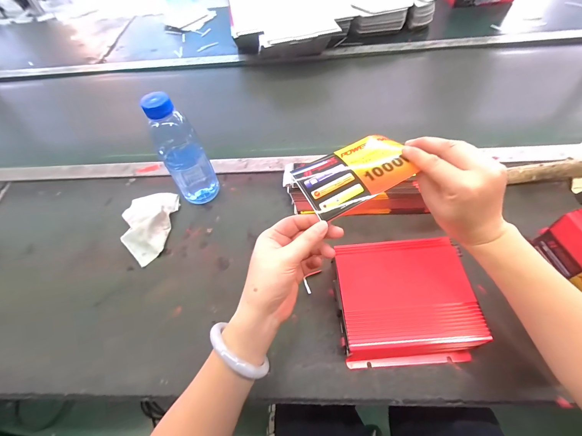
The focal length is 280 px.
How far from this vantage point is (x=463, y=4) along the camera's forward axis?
34.34 inches

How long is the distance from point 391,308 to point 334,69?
2.188 ft

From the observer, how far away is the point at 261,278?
0.277 meters

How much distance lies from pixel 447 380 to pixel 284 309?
246 mm

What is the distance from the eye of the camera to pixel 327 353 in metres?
0.398

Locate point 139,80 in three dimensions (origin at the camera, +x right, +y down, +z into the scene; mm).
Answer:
(-433, -394, 797)

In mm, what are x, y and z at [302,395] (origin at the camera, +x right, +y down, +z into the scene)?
(16, 237, 372)

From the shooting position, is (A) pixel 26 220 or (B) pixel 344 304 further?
(A) pixel 26 220

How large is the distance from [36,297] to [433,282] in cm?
64.9

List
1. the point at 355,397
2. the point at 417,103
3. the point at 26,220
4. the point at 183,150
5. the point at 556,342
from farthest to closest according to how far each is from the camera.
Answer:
1. the point at 417,103
2. the point at 26,220
3. the point at 183,150
4. the point at 355,397
5. the point at 556,342

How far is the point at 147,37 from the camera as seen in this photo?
917 mm

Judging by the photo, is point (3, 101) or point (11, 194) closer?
point (11, 194)

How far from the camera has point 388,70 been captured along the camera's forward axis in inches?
29.60

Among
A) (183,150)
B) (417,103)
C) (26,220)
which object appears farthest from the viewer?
(417,103)

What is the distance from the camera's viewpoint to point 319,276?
453 mm

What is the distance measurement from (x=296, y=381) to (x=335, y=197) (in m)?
0.258

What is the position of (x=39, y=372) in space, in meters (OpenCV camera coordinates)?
(-0.393, 0.243, 0.438)

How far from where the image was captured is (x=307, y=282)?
1.472 ft

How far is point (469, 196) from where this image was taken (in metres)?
0.269

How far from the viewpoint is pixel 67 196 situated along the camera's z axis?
1.873ft

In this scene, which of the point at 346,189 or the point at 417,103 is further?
the point at 417,103

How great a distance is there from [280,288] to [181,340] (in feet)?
0.780

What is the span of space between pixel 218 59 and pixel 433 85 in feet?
1.999
